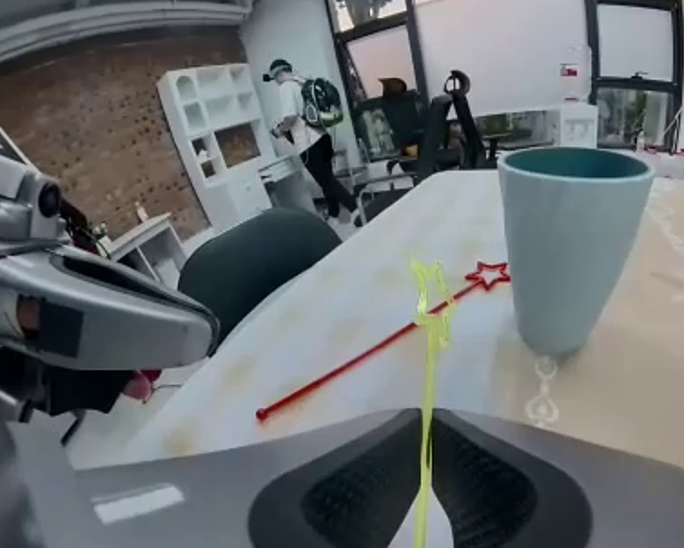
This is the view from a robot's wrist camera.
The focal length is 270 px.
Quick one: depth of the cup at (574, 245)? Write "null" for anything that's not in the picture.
Close to 0.09 meters.
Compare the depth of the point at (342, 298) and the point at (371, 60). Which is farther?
Probably the point at (371, 60).
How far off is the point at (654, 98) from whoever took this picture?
Its depth is about 1.21 meters.
